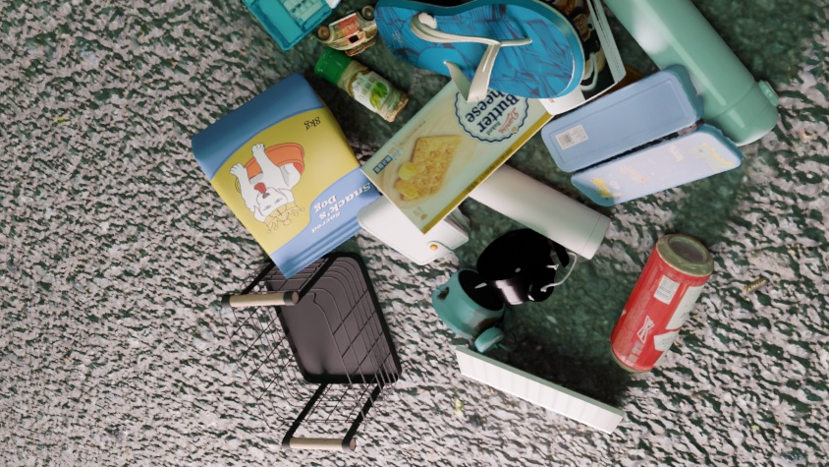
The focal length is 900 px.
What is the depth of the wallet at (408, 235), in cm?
107.9
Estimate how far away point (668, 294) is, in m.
0.991
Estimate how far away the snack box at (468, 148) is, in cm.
98.2
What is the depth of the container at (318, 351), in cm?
119.5
